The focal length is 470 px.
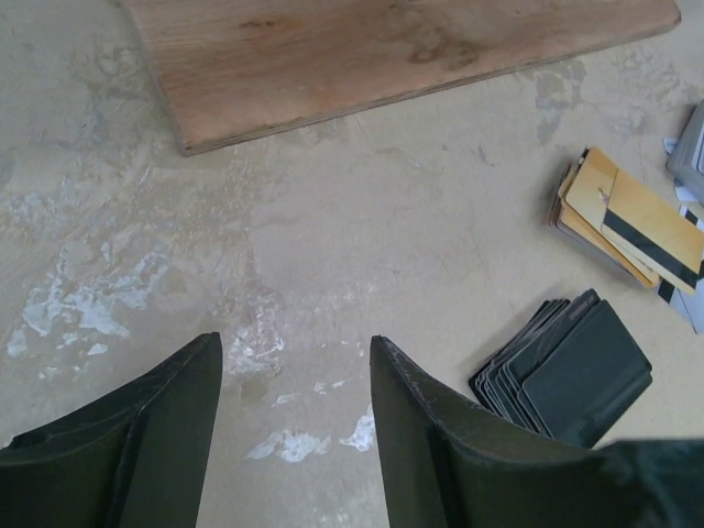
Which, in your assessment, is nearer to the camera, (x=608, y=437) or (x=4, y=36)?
(x=4, y=36)

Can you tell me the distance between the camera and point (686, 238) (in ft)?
1.128

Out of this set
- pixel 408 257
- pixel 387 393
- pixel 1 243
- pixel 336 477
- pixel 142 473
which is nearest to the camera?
pixel 142 473

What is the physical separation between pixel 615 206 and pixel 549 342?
113mm

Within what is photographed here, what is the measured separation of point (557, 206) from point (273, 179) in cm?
19.0

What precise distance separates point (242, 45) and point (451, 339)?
0.670 ft

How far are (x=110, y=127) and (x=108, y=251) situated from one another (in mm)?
65

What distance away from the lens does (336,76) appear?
10.92 inches

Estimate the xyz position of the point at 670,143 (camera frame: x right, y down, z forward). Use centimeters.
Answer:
(25.8, -9.8, 40.1)

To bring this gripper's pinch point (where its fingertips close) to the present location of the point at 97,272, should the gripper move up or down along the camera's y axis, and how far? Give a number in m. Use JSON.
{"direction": "up", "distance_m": 0.022}

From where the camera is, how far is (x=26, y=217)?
208 mm

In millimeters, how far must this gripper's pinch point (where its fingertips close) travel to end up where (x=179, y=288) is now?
106

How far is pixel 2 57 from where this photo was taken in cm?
21.9

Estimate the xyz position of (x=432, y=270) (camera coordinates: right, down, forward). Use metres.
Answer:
(0.048, 0.004, 0.286)

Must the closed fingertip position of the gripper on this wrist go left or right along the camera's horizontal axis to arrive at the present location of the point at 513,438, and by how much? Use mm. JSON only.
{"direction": "right", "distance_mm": 43}

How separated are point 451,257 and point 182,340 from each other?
0.538 feet

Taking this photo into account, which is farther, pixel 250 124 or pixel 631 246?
pixel 631 246

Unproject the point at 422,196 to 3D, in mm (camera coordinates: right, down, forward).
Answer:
(43, -42, 296)

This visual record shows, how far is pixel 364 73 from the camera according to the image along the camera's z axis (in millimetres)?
285

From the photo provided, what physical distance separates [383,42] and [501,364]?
0.676 ft

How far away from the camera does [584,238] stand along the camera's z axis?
31.2cm

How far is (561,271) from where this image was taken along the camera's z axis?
32.5 centimetres

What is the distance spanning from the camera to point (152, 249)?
22.7 cm

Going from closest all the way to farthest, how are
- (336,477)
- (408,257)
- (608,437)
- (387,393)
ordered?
(387,393)
(336,477)
(408,257)
(608,437)

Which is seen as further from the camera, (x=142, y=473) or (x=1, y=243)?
(x=1, y=243)

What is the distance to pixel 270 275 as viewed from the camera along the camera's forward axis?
24.7cm

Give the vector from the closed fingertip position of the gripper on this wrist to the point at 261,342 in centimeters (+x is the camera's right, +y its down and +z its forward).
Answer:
(-2.8, 1.4, 9.0)
